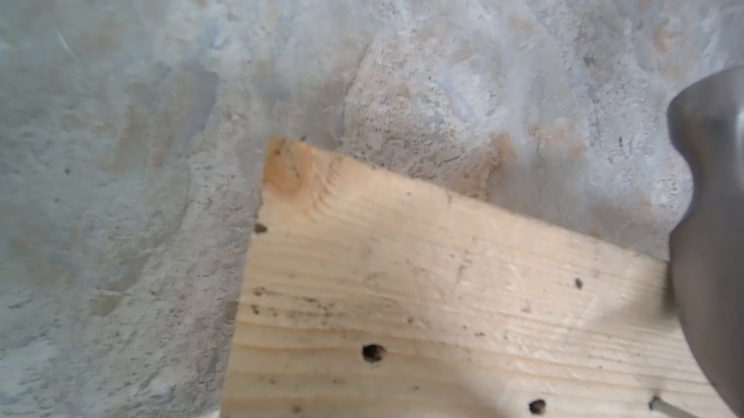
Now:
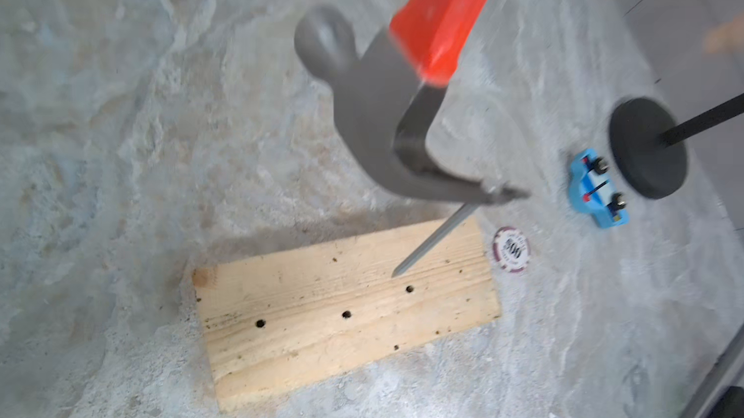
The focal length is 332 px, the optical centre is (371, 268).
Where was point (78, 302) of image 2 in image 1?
[137, 77]
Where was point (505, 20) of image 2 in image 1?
out of view
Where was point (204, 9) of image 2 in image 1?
out of view
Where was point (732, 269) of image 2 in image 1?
out of view
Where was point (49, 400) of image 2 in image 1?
[74, 275]
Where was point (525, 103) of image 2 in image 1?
out of view
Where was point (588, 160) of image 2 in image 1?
out of view
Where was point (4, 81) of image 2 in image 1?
out of view
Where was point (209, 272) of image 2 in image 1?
moved
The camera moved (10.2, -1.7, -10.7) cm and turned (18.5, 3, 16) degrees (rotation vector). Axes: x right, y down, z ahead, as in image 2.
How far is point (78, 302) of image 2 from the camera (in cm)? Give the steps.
In image 1: (137, 77)
Lens distortion: small, but non-square pixels can throw off triangulation
Depth ≈ 19.5 cm
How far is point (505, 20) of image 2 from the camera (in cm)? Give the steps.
In image 1: out of view, so can't triangulate
Depth ≈ 34.4 cm
